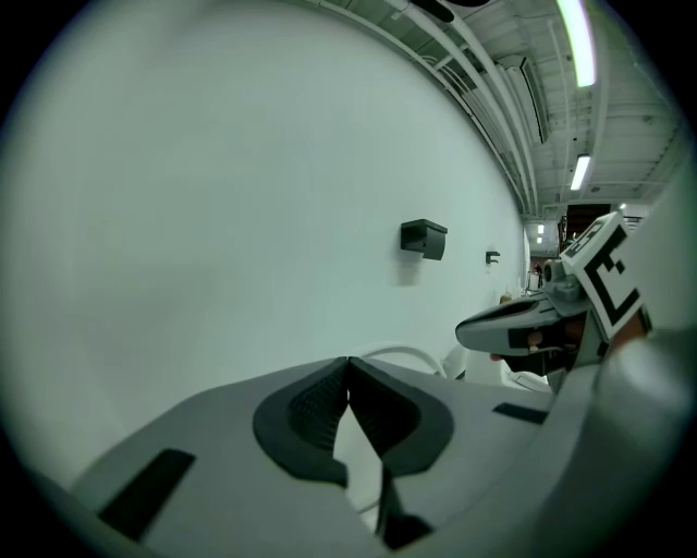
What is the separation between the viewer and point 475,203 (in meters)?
0.976

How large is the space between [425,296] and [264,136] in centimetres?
81.3

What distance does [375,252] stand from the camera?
0.529m

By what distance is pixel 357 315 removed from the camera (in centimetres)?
51.4

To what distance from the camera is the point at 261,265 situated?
0.366 meters

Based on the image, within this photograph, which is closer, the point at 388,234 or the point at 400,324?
the point at 388,234

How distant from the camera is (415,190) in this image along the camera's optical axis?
613 millimetres

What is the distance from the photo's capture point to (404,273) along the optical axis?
23.87 inches

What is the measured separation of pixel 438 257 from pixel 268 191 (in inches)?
23.49

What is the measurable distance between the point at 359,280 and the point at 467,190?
1.069m

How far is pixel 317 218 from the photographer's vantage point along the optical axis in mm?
424

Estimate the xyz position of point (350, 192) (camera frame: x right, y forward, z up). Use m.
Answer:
(0.010, 0.466, 0.256)

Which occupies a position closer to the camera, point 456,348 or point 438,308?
point 438,308

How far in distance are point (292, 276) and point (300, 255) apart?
56 millimetres

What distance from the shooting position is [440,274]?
73.9cm

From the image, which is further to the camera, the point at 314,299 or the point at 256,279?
the point at 314,299

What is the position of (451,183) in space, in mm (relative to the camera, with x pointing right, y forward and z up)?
(602, 777, 536)

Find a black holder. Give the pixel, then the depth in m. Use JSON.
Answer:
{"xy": [424, 235], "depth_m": 0.516}
